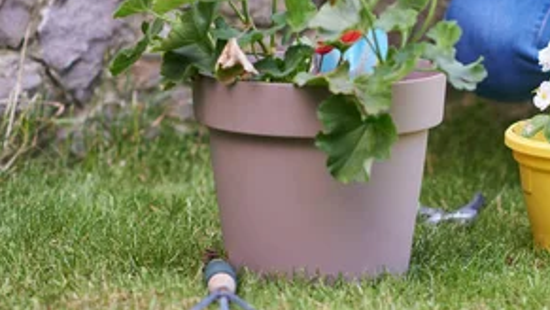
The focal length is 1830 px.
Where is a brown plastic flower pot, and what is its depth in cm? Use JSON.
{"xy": [301, 184], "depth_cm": 194.4}
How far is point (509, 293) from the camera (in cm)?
200.8
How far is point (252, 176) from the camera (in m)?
1.951
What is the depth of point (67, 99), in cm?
254.1
